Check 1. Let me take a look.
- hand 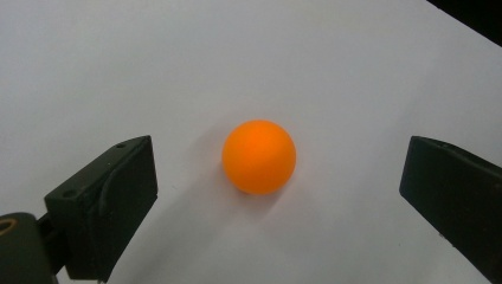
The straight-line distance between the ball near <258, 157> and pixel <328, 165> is 6.6 centimetres.
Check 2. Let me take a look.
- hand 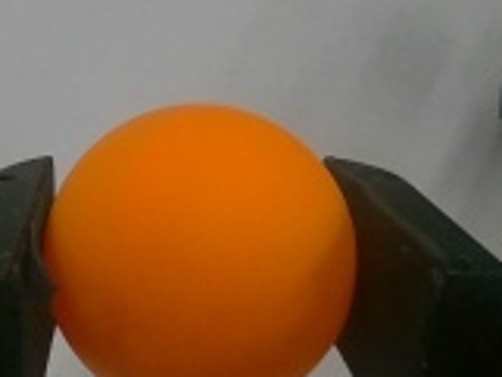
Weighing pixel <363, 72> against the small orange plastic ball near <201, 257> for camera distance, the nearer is the small orange plastic ball near <201, 257>.
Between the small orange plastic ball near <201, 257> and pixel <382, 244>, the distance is 2.4 centimetres.
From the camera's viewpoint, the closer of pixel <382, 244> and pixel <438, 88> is pixel <382, 244>.
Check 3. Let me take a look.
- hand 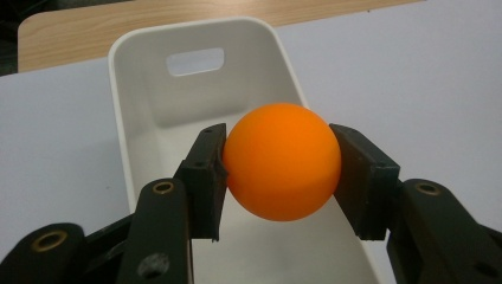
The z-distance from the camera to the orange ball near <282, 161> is 8.4 centimetres.
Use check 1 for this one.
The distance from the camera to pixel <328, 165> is 17.2 centimetres.
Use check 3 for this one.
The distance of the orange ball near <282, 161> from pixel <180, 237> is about 4.1 centimetres.
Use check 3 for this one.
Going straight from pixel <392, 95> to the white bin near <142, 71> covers 24.6 centimetres.
